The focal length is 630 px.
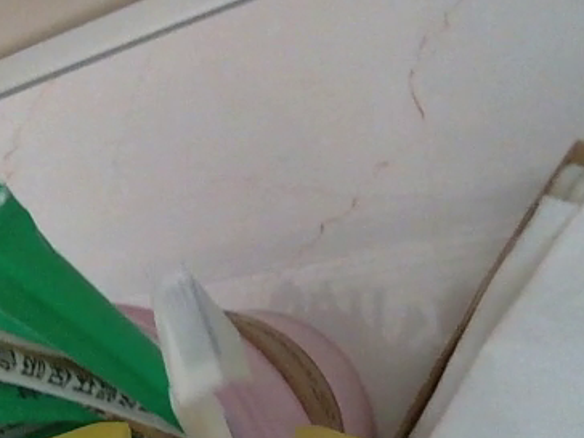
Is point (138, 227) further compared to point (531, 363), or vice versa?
point (138, 227)

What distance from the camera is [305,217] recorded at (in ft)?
0.950

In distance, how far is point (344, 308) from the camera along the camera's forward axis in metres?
0.279

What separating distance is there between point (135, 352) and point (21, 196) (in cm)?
24.4

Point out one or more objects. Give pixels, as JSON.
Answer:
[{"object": "white wrapped straw", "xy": [202, 363]}]

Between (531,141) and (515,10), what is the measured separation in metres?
0.058

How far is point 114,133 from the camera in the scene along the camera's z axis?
321mm

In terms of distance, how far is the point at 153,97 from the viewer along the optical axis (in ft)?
1.046

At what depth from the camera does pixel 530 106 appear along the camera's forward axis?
0.274 metres

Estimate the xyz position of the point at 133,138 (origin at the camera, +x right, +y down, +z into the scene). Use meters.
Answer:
(-0.081, -0.041, 0.318)

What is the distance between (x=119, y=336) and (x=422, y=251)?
0.183 meters

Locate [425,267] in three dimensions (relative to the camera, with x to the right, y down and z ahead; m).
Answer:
(0.055, 0.020, 0.273)

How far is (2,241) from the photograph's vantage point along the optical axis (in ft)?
0.268

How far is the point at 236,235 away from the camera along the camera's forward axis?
0.296m

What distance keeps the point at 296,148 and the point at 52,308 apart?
0.209 meters

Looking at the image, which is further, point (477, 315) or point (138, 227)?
point (138, 227)

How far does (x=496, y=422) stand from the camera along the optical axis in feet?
0.733

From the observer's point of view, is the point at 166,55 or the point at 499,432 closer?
the point at 499,432
